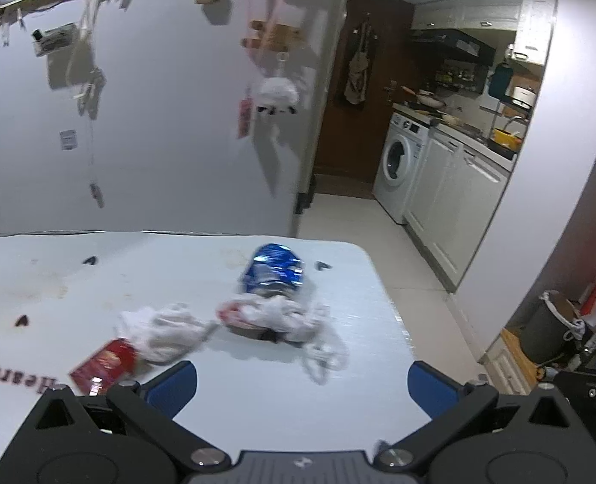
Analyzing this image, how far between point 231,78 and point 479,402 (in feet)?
2.615

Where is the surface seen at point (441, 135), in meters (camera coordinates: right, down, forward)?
(0.952, -0.749, 1.934)

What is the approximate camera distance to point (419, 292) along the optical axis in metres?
1.798

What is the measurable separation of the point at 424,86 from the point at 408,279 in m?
1.993

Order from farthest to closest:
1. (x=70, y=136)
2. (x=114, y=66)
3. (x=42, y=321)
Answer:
(x=70, y=136) → (x=114, y=66) → (x=42, y=321)

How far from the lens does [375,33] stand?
7.880ft

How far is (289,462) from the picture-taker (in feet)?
0.175

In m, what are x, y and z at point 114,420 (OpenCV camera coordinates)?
(-0.057, 0.052, 0.075)

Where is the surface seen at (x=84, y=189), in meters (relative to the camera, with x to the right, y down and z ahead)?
(-0.622, -0.179, 0.784)

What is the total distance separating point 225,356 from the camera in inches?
14.83

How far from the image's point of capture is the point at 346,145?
2.989 metres

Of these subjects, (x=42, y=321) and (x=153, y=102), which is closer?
(x=42, y=321)

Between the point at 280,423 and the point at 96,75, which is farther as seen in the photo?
the point at 96,75

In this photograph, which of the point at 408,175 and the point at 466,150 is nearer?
the point at 466,150

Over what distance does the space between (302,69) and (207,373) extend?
2.287ft

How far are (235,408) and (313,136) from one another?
2.348 ft

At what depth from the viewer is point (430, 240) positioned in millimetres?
2054

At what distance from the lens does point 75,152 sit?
0.721 metres

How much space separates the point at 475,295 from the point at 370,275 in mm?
1271

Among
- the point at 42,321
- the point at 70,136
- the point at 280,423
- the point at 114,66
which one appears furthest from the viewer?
the point at 70,136

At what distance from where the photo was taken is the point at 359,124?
2.876m

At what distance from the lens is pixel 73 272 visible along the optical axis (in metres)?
0.455

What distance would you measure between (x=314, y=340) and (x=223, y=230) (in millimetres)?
584
